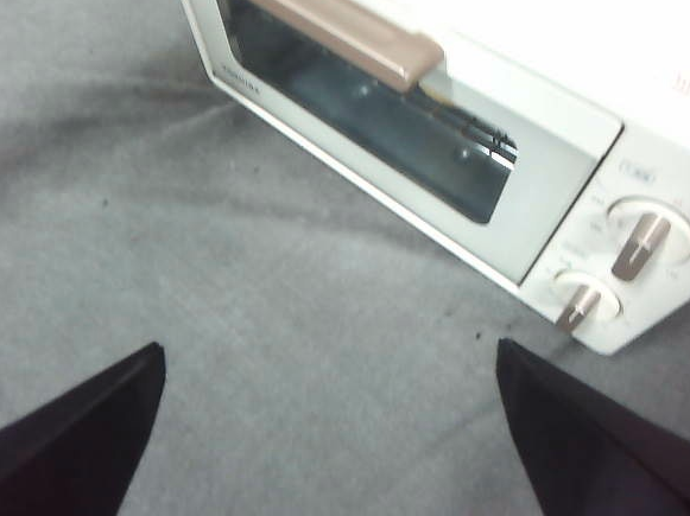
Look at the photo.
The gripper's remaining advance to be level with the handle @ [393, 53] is 5.6 inches.
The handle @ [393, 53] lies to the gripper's right.
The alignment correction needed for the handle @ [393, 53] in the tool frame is 1.1 inches to the right and 2.3 inches up.
